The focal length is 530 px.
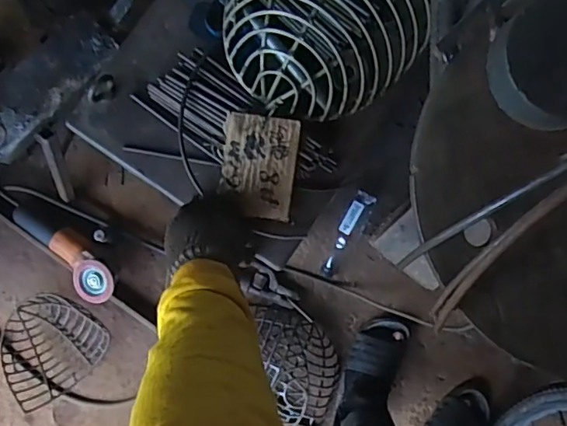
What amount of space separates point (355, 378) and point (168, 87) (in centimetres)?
73.6

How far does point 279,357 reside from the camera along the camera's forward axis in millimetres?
1040

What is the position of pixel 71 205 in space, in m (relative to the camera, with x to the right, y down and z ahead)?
(-0.451, -0.016, 1.136)

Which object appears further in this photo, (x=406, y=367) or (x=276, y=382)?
(x=406, y=367)

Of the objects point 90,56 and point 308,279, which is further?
point 308,279

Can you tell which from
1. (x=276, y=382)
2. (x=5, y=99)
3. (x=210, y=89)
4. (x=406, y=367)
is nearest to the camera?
(x=210, y=89)

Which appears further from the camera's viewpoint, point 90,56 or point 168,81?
point 90,56

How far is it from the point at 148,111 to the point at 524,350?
497 millimetres

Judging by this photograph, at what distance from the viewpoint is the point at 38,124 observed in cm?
89.1

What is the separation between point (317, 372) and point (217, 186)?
601 millimetres

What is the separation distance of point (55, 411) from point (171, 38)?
0.92 meters

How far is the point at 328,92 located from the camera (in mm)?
608

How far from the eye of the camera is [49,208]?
1129 millimetres

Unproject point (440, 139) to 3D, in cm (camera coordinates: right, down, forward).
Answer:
(9.2, -4.3, 31.4)

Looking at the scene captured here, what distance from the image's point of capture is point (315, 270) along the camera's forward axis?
115.1 centimetres

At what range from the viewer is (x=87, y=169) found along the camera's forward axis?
3.967 feet

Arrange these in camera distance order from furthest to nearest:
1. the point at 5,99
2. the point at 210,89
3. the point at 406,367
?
the point at 406,367, the point at 5,99, the point at 210,89

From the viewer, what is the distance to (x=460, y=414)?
1114mm

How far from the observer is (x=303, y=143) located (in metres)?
0.62

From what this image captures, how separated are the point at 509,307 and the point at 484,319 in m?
0.02

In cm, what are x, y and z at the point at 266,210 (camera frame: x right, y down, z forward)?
(-1.9, -0.3, 62.1)

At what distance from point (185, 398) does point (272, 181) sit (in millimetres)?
337

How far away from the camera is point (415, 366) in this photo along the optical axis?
1138 mm
